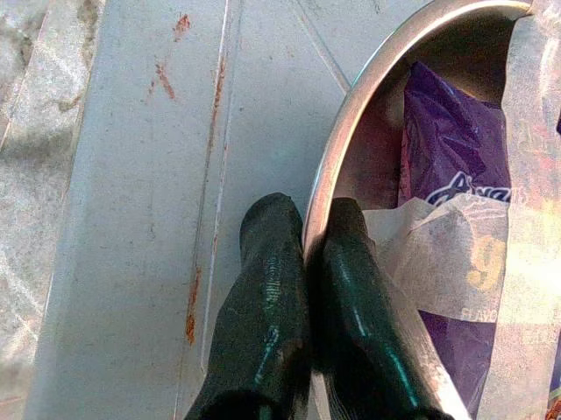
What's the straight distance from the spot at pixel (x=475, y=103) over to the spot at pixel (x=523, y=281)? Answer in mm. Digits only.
56
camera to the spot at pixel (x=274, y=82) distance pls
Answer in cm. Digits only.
11.3
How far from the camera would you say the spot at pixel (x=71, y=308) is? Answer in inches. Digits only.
3.2
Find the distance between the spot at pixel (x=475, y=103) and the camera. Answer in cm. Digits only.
10.8
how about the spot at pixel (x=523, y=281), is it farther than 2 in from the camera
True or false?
True
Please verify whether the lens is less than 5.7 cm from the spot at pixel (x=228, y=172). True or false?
False
